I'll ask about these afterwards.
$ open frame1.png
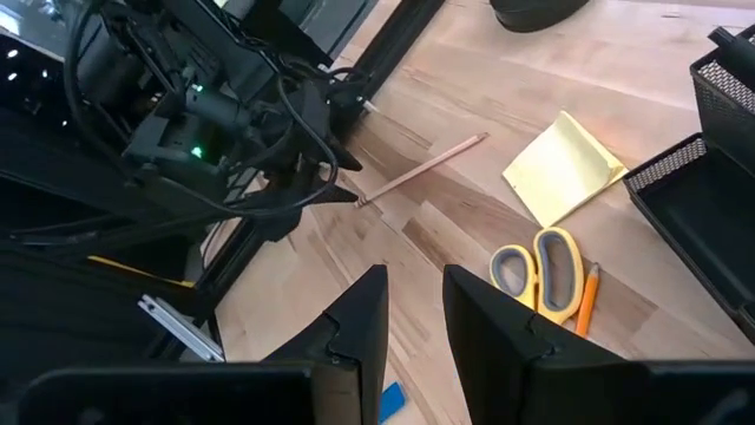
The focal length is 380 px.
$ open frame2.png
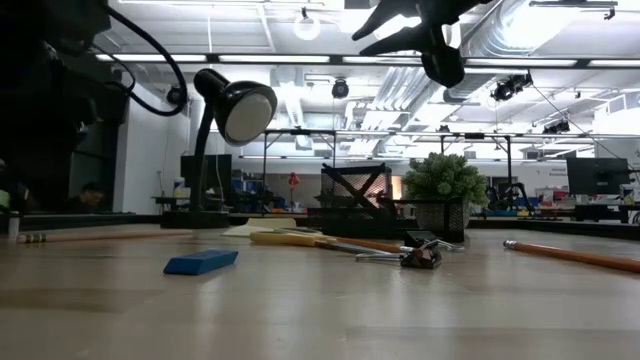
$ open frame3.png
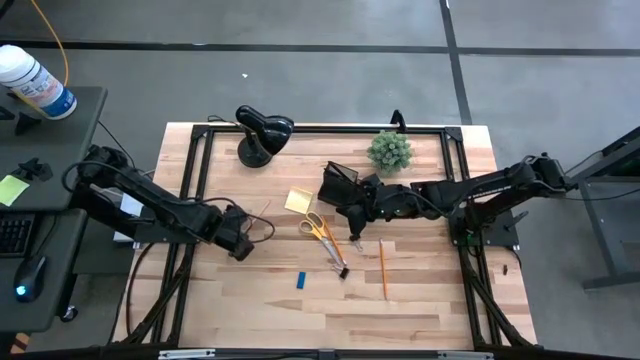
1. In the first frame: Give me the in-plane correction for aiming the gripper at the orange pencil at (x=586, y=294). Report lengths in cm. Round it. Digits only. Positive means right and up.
[13, -9]
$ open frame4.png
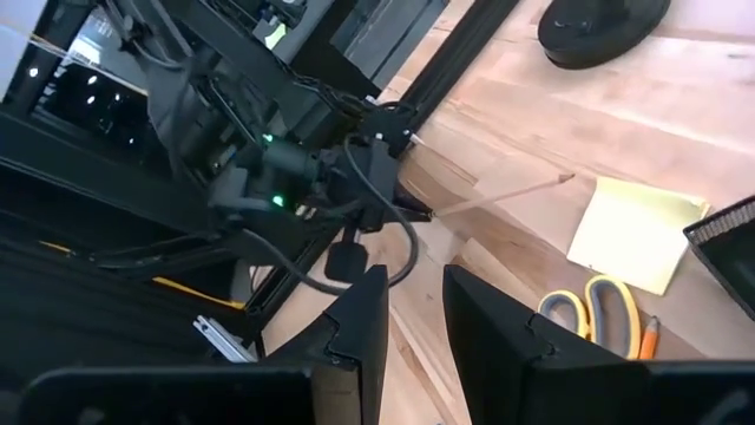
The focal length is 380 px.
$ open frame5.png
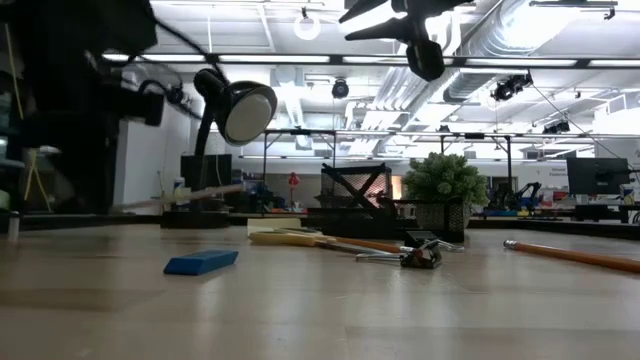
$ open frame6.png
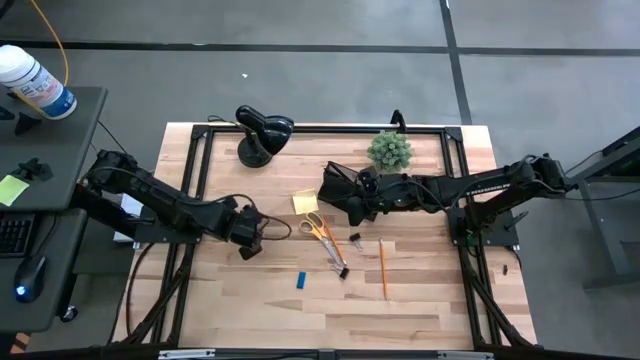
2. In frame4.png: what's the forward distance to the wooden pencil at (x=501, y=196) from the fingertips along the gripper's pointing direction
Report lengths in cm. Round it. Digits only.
30
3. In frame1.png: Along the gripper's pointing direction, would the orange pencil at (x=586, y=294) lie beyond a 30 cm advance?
no
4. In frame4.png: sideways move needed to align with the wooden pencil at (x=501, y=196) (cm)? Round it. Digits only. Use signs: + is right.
12
